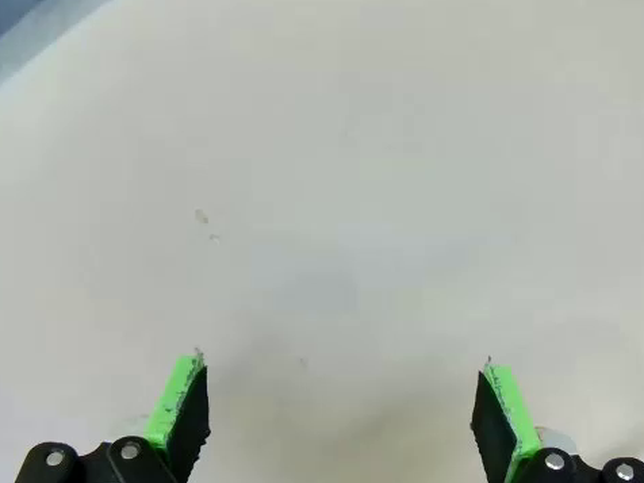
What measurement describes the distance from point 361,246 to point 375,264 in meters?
0.01

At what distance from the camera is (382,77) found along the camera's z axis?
253 millimetres

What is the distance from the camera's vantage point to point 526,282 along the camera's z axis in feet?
0.75

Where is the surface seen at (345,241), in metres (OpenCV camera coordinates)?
(0.012, 0.000, 0.244)

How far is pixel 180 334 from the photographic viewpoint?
9.80 inches

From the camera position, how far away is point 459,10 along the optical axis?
25.3 centimetres

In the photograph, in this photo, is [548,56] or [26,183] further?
[26,183]

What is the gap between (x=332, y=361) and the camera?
23.7 centimetres

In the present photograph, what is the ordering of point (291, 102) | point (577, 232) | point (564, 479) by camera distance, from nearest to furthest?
1. point (564, 479)
2. point (577, 232)
3. point (291, 102)

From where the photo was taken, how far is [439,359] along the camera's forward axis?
231 mm

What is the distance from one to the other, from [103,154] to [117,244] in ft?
0.18

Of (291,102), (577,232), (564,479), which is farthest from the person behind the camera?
(291,102)

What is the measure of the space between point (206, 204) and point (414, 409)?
15.0cm

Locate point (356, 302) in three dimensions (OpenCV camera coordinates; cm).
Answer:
(1.7, 3.0, 23.9)

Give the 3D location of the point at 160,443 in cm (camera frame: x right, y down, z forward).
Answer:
(-3.5, 4.4, 9.7)

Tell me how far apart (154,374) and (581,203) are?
0.799ft

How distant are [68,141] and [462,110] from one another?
0.768ft

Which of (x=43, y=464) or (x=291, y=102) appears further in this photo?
(x=291, y=102)

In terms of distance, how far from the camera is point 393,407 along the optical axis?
23.0 cm

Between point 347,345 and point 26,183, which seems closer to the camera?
point 347,345

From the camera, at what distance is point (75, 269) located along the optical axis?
263 millimetres

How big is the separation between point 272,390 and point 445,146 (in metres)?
0.15

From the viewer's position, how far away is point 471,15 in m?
0.25
